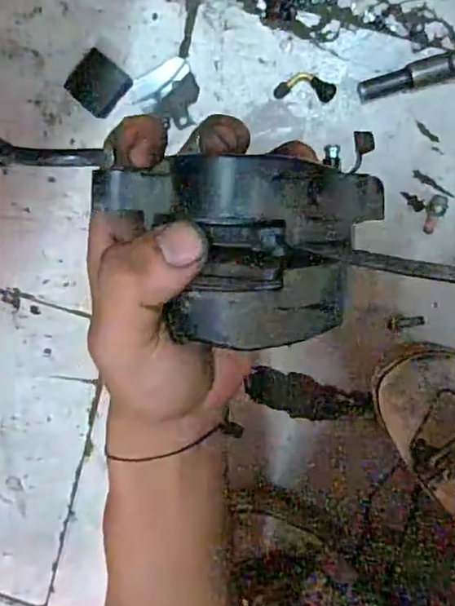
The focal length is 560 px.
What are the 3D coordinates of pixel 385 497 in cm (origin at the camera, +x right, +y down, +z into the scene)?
(13.2, 15.4, 47.0)

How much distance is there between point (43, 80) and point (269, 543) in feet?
1.444

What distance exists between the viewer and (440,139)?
43.3cm

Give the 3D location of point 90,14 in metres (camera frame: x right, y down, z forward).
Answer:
(-0.114, -0.246, 0.452)

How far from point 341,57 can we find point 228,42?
9.4 centimetres

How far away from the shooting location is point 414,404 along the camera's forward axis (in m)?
0.460

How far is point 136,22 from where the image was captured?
17.56 inches

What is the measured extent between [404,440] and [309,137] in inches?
10.27

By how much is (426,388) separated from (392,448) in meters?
0.058

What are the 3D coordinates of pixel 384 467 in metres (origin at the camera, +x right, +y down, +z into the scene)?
(0.133, 0.132, 0.474)

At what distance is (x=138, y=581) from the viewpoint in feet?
0.921

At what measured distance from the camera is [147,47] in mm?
448

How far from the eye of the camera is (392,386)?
0.471m

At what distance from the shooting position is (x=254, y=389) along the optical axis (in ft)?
1.702

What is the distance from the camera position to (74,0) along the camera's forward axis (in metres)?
0.452

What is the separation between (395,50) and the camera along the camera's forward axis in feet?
1.390
